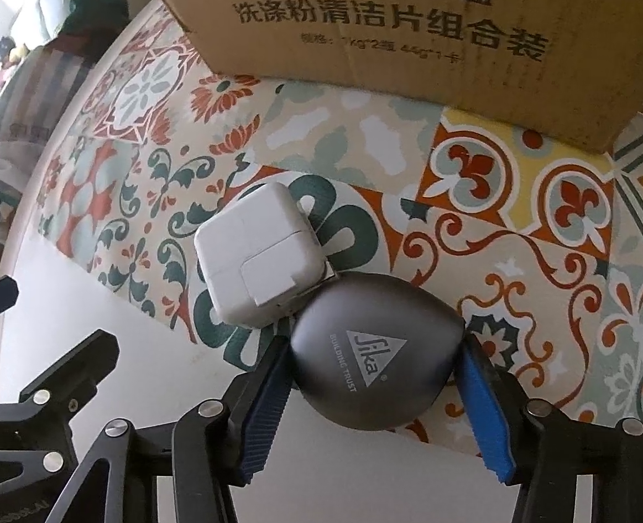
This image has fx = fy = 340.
true distance the spot at pixel (559, 50) to the spot at pixel (265, 520) (cm): 22.4
measured depth of the spot at pixel (265, 520) (cm): 12.2
nearer the camera, the spot at pixel (208, 177) or the spot at pixel (559, 50): spot at pixel (559, 50)
which farther the spot at pixel (447, 6) vs the spot at pixel (605, 157): spot at pixel (605, 157)
depth at the spot at pixel (404, 305) (cm): 10.4
range to the spot at pixel (468, 467) (cm): 10.6
